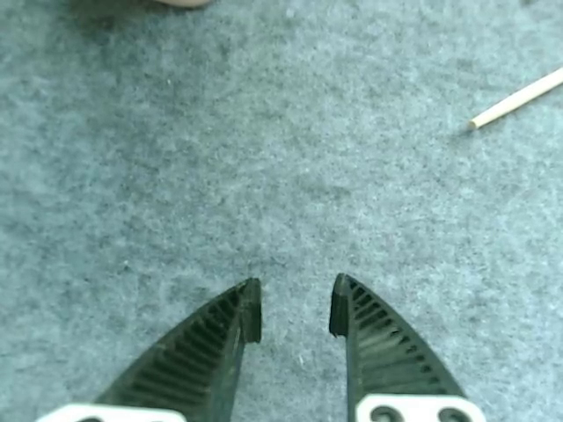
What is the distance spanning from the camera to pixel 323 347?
0.461ft

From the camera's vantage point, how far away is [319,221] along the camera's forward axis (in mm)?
146

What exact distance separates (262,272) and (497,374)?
0.095m

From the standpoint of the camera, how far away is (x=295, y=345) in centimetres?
13.9

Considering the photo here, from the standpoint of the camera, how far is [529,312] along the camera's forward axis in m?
0.152

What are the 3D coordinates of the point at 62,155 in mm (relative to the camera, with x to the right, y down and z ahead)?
(-79, -20, 138)

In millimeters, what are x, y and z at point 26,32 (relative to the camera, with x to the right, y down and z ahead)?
(-95, -64, 142)

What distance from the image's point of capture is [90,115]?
5.54 inches

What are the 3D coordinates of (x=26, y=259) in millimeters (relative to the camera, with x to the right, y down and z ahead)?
(-87, 16, 132)

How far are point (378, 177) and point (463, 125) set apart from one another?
0.139 ft

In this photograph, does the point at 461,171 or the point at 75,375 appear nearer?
the point at 75,375

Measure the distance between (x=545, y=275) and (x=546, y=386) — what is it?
0.136 ft

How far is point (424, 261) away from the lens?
0.492ft

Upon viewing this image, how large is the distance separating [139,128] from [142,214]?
3.1cm

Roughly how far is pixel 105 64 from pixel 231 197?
66mm

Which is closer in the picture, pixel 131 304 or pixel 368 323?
pixel 368 323

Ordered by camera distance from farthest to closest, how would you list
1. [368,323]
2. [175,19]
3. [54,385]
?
1. [175,19]
2. [54,385]
3. [368,323]

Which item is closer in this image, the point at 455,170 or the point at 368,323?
the point at 368,323

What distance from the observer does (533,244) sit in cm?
15.7

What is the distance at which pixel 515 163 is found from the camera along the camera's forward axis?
0.161 meters

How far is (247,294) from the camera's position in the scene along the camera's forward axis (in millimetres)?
113

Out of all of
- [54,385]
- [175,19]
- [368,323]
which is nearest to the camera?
[368,323]
